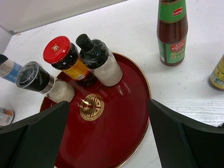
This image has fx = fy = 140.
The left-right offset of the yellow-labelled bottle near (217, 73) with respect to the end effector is 181 mm right.
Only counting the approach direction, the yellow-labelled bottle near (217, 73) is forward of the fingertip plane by 78 mm.
